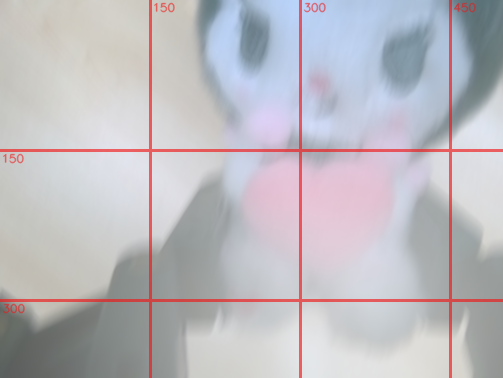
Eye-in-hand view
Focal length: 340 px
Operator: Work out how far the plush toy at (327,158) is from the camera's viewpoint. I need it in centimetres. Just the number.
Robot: 6
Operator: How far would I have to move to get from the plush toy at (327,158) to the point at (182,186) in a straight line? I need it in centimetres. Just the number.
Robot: 14
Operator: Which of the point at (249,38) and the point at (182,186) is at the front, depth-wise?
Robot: point at (249,38)
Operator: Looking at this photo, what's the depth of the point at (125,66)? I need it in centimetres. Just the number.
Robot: 19
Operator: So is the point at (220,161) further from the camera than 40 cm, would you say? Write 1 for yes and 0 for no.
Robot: 0
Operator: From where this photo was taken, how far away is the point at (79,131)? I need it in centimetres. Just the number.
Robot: 20
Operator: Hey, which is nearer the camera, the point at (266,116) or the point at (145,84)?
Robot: point at (266,116)
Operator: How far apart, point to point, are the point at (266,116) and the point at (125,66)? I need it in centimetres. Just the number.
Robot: 16
